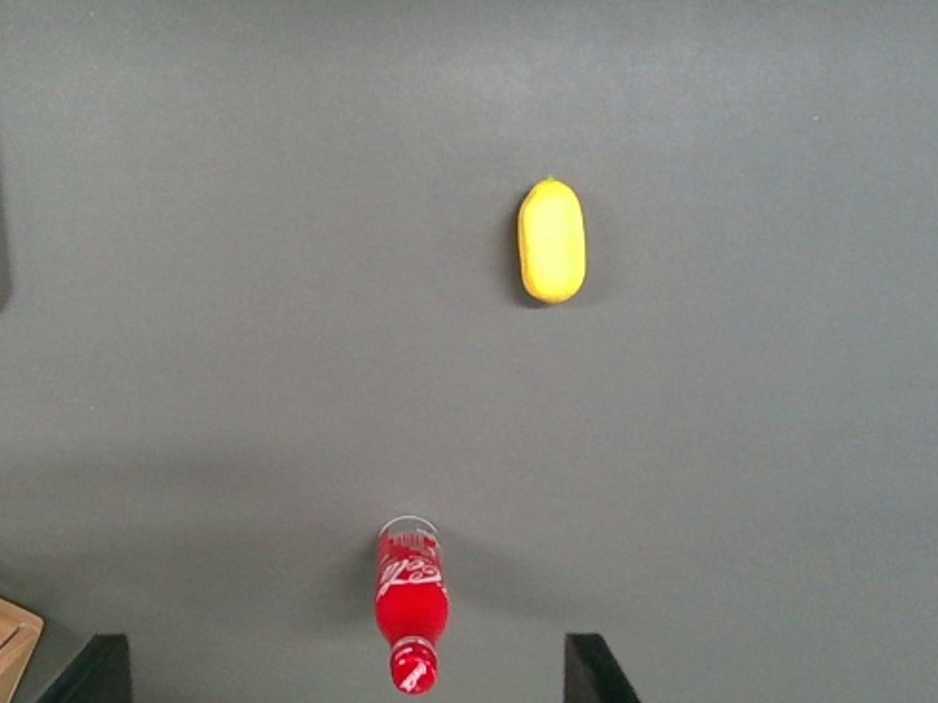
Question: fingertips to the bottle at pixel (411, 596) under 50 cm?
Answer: Yes

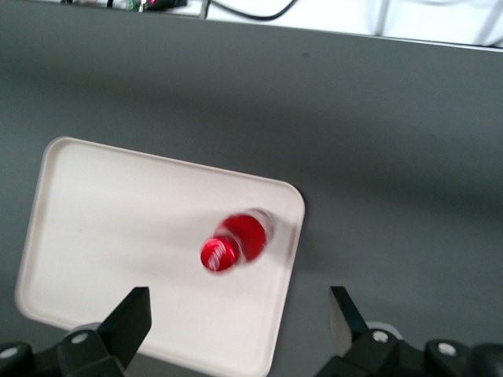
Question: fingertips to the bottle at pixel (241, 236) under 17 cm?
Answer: Yes

